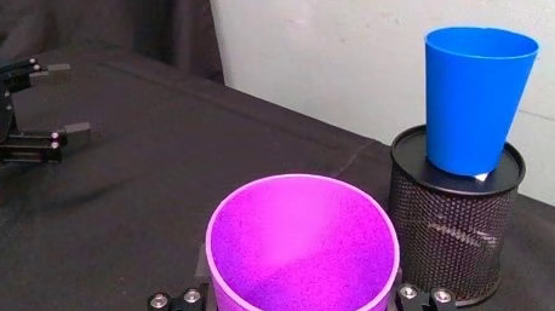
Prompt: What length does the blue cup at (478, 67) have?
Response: Estimated 3.7 in.

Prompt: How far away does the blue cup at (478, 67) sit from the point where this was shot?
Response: That's 10.3 in.

